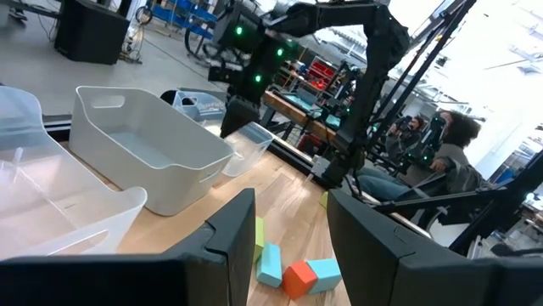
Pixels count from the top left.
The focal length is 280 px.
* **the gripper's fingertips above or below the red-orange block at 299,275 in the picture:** Above.
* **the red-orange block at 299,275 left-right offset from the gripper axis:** Right: 20mm.
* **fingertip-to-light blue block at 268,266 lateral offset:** Left: 17mm.
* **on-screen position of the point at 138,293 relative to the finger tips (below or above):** Below.
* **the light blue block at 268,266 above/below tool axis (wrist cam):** Down: 191mm.
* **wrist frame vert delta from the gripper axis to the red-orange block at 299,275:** Down: 195mm.
